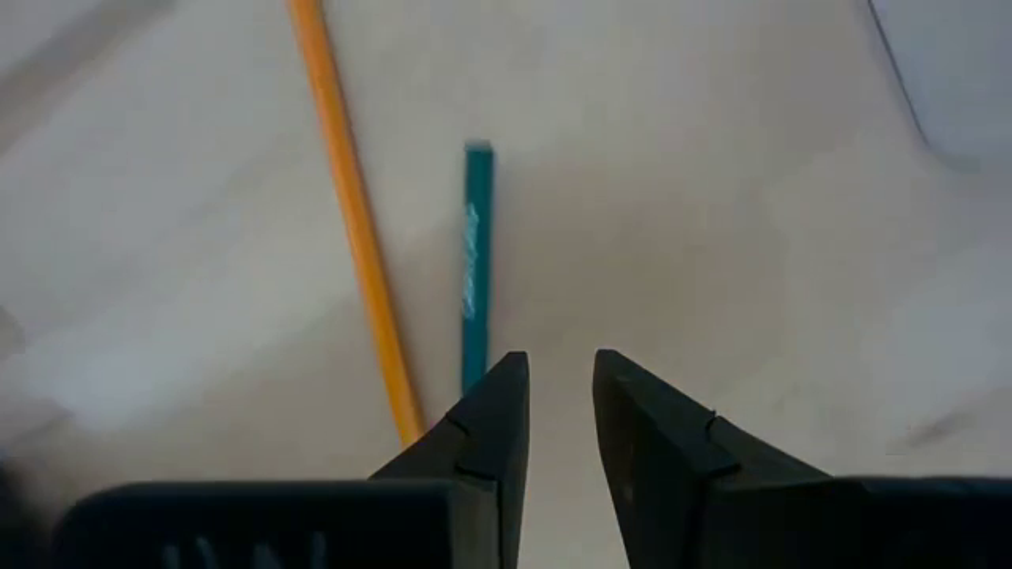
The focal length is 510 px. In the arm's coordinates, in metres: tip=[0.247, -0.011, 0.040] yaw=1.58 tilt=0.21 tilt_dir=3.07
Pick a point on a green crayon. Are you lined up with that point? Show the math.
Green crayon: pixel (476, 269)
Going straight down, the gripper lands at: (540, 328)
Offset right in the picture ~ -0.020 m
Offset up in the picture ~ 0.019 m
Picture right, in the arm's axes = (cos(yaw), sin(yaw)) = (cos(1.58), sin(1.58)) = (-0.009, 1.000)
Picture up, in the arm's axes = (-sin(yaw), cos(yaw)) = (-1.000, -0.009)
Move = offset right * picture right + offset up * picture up = -0.020 * (-0.009, 1.000) + 0.019 * (-1.000, -0.009) = (-0.019, -0.020) m
Goal = tip + move = (0.247, -0.011) + (-0.019, -0.020) = (0.228, -0.031) m
Length of the move = sqrt((-0.019)**2 + (-0.020)**2) = 0.028 m
Lined up (within 0.02 m)? 0.028 >= 0.02, so no
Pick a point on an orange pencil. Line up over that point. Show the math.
Orange pencil: pixel (356, 223)
Going straight down, the gripper lands at: (540, 328)
Offset right in the picture ~ -0.056 m
Offset up in the picture ~ 0.034 m
Picture right, in the arm's axes = (cos(yaw), sin(yaw)) = (cos(1.58), sin(1.58)) = (-0.009, 1.000)
Picture up, in the arm's axes = (-sin(yaw), cos(yaw)) = (-1.000, -0.009)
Move = offset right * picture right + offset up * picture up = -0.056 * (-0.009, 1.000) + 0.034 * (-1.000, -0.009) = (-0.033, -0.056) m
Goal = tip + move = (0.247, -0.011) + (-0.033, -0.056) = (0.214, -0.067) m
Length of the move = sqrt((-0.033)**2 + (-0.056)**2) = 0.065 m
Lined up to begin with (within 0.02 m)? 0.065 >= 0.02, so no
